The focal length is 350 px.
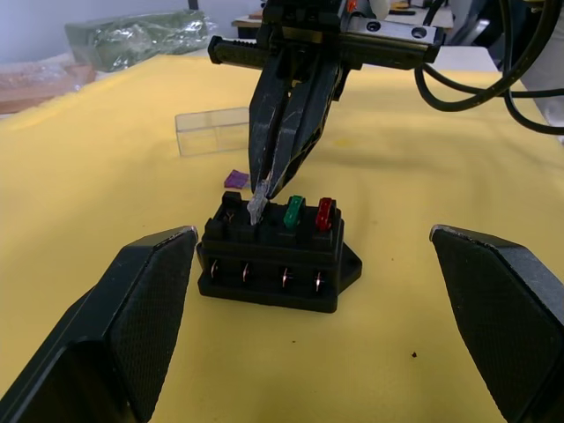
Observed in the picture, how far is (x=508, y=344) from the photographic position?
6.8 cm

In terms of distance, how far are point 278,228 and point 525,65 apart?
147 millimetres

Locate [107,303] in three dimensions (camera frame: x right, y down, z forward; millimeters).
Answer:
(-31, 16, 62)

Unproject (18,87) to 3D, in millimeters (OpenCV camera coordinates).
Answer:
(-394, -185, 515)

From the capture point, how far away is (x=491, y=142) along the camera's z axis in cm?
30.3

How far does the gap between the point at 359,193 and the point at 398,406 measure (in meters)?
0.146

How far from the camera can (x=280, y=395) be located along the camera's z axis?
135 millimetres

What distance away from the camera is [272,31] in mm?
176

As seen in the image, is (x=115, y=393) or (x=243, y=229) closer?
(x=115, y=393)

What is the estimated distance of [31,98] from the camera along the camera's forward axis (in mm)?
489

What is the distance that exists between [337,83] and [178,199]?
0.459 ft

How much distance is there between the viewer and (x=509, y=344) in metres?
0.068

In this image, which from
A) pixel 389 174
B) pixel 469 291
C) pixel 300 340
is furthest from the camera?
pixel 389 174

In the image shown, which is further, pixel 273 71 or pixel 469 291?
pixel 273 71

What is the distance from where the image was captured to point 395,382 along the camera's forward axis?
135mm

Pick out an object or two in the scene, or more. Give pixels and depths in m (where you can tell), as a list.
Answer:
- black fuse box [273,259]: 0.166 m
- clear cover [211,130]
- green fuse [293,212]: 0.169 m
- purple fuse [235,178]: 0.266 m
- red fuse [324,214]: 0.165 m

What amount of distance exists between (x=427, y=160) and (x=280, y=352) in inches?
7.98

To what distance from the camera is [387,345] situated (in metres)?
0.149
